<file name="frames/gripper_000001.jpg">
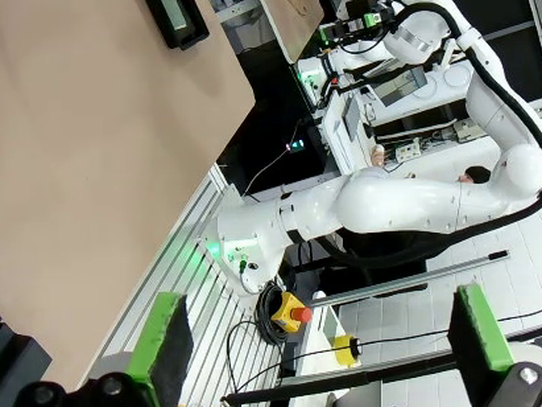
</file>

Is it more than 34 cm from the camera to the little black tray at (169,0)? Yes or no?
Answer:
yes
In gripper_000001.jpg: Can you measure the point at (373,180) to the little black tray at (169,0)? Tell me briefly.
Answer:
Looks like 53.3 cm.
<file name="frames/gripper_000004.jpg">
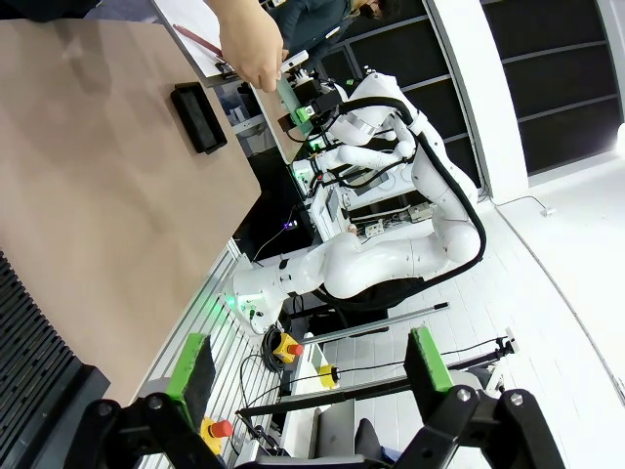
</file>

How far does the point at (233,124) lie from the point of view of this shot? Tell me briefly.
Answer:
Depth: 214.3 cm.
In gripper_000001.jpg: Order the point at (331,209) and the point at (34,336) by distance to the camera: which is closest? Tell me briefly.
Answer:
The point at (34,336) is nearer.
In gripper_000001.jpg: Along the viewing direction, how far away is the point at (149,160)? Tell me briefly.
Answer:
The depth is 68.3 cm.
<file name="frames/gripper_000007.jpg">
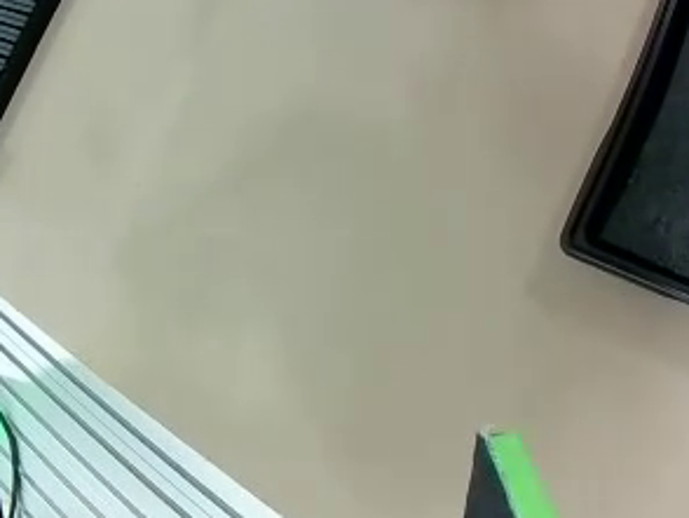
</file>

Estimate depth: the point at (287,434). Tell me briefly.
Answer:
Looks like 50.8 cm.
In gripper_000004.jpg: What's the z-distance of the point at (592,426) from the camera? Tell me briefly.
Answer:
Around 161.1 cm.
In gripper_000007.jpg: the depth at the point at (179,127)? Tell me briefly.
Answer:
About 62.7 cm from the camera.
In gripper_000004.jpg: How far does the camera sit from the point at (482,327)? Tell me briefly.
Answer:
Looks like 297.6 cm.
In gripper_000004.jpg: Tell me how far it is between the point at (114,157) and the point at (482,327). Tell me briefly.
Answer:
Around 326.0 cm.
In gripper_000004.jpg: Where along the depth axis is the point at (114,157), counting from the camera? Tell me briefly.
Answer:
Approximately 53.1 cm.
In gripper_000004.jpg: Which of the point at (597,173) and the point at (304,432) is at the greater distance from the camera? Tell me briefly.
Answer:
It's the point at (597,173).
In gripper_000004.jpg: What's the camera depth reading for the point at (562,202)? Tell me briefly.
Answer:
Approximately 387.4 cm.
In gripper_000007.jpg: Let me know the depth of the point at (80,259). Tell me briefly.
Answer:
Its depth is about 64.6 cm.
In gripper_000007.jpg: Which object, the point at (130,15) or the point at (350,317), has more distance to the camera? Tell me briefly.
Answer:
The point at (130,15), I'd say.
